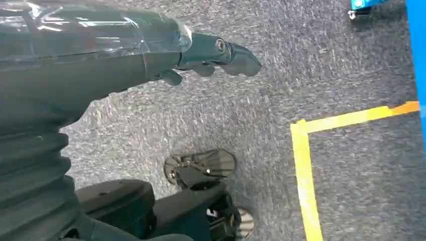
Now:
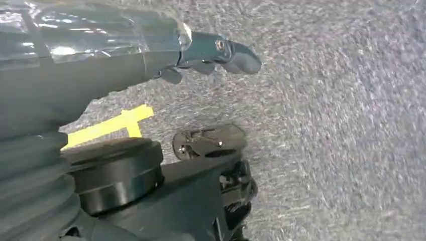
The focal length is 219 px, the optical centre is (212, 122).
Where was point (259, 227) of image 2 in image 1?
out of view
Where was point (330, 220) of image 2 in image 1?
out of view
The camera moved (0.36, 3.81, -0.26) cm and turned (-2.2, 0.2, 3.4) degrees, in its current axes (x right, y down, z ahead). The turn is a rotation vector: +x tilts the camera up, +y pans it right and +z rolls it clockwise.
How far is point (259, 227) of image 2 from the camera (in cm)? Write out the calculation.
Same point in image 1: out of view, so can't triangulate
Depth ~ 50.1 cm
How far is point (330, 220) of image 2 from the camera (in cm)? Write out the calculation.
Same point in image 1: out of view, so can't triangulate
Depth ~ 46.3 cm
